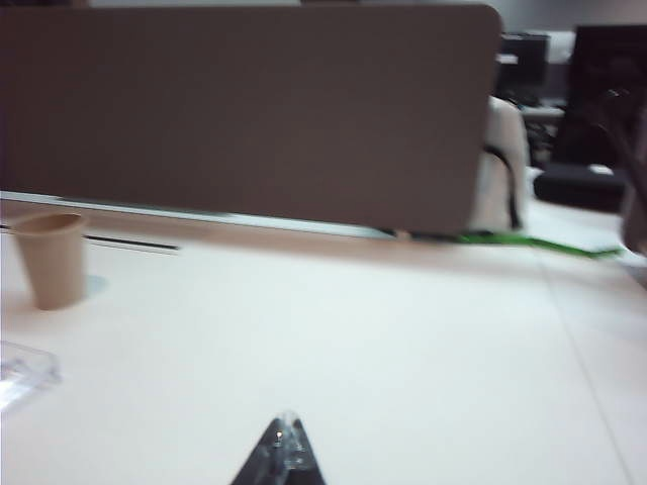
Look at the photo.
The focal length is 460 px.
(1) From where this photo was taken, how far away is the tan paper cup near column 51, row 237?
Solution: 48.1 cm
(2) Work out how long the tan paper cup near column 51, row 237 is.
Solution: 10.9 cm
